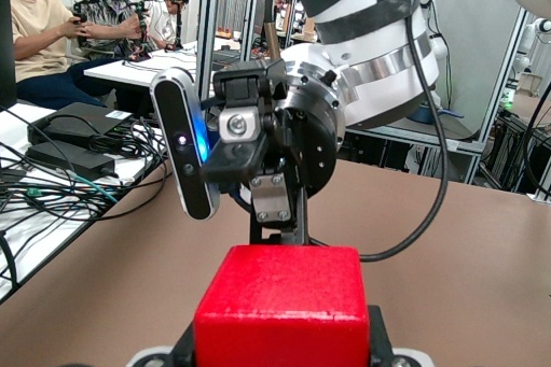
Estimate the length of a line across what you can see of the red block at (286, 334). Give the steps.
Actual size: about 5.3 cm
Endpoints: (195, 334), (368, 334)
Apparent size = 368 - 195 = 173 px
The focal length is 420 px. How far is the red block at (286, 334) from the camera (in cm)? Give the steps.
Depth = focal length * actual size / apparent size = 420 * 5.3 / 173 = 12.9 cm
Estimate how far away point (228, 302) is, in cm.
13.4
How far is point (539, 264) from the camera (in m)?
1.04
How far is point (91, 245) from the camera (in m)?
0.75
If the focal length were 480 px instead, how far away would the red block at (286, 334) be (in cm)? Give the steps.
Depth = focal length * actual size / apparent size = 480 * 5.3 / 173 = 14.7 cm
